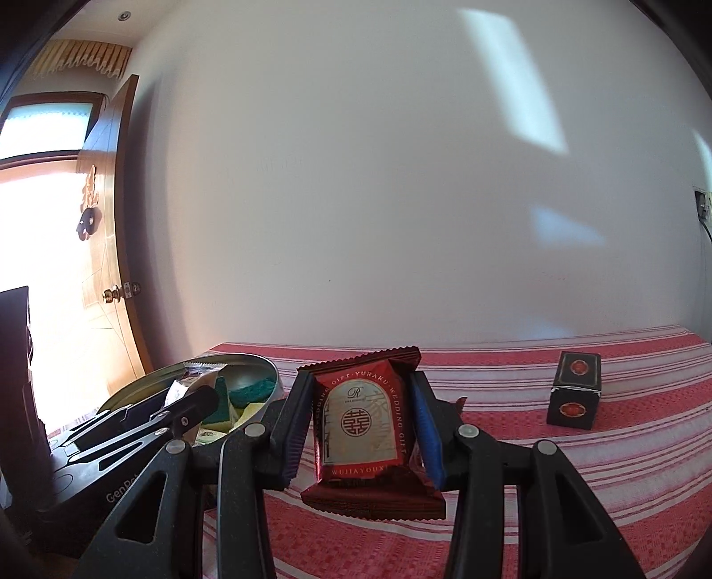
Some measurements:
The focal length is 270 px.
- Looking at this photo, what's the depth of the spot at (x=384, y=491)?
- 8.0 centimetres.
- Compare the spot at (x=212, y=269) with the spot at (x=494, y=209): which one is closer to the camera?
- The spot at (x=494, y=209).
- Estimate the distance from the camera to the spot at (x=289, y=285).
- 58.3 centimetres.
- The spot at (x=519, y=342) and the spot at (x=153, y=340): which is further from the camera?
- The spot at (x=153, y=340).
